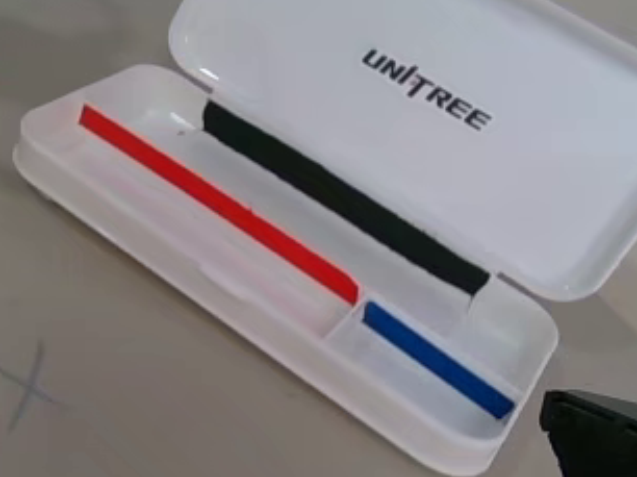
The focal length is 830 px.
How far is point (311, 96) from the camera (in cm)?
32.4
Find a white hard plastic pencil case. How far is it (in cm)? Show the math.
Pixel: (396, 148)
Edge pixels: (179, 13), (588, 293)
Span in pixels = √((588 - 179)² + (293 - 13)²) = 496 px
Real span ≈ 19.3 cm
Distance from the camera = focal length × real span / span in pixels = 830 × 19.3 / 496 = 32.3 cm
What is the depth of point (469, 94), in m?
0.303
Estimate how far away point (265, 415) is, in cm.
25.8
